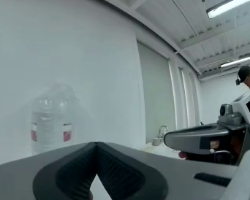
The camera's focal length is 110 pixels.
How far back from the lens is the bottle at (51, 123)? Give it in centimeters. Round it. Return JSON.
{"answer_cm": 48}

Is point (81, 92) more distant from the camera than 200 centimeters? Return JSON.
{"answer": false}

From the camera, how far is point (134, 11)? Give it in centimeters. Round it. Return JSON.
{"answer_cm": 145}

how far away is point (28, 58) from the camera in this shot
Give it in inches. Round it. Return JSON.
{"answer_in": 23}

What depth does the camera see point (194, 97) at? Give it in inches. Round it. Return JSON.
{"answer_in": 150}

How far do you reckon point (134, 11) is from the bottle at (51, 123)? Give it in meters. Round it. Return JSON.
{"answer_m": 1.86}

